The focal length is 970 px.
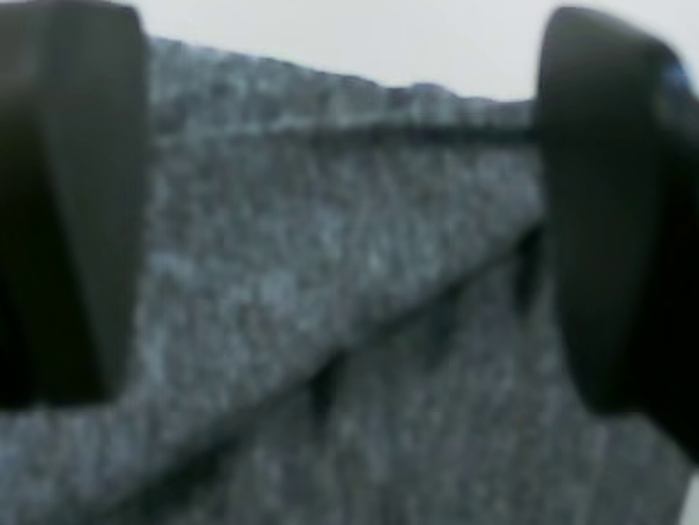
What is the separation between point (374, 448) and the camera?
0.584ft

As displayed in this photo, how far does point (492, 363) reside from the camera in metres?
0.186

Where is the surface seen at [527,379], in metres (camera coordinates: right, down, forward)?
(0.034, 0.021, 0.187)

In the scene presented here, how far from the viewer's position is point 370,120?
0.557 ft

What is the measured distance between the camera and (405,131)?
17.2 cm

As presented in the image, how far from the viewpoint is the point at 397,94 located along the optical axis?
0.177 metres

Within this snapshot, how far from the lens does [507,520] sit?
18.1cm

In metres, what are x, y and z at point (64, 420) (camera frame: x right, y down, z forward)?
(-0.046, 0.025, 0.158)

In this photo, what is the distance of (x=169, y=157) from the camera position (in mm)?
164

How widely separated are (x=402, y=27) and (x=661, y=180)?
132 mm

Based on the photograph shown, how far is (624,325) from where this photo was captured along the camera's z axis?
0.090 m

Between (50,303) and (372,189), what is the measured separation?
0.094m

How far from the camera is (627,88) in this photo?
0.280 feet

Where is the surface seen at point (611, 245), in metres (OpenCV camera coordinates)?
(0.025, -0.002, 0.091)
